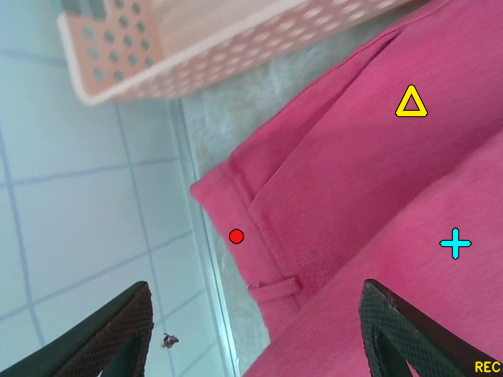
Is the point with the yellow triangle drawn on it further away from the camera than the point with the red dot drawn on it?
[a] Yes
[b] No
b
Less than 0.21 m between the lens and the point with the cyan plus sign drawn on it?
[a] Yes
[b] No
a
